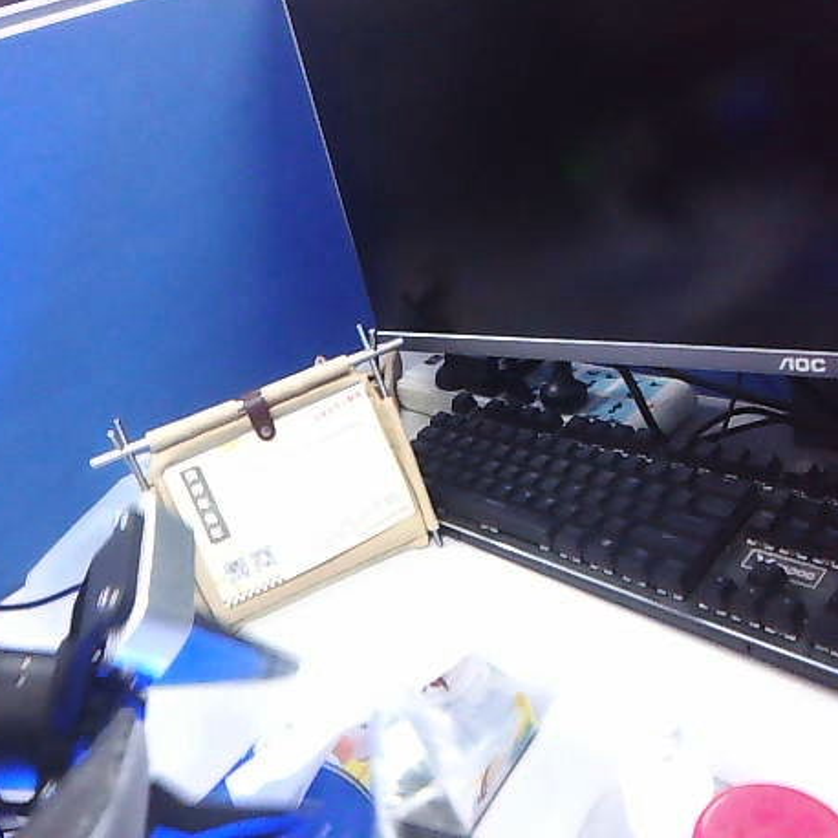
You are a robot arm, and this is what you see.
Query: Must the end effector translate rightward to align with the monitor at column 637, row 161? Return a boolean.
Result: True
Query: How far in the gripper's pointing direction does the monitor at column 637, row 161 lie beyond the fingertips (inches)? Digits only.
Result: 16.0
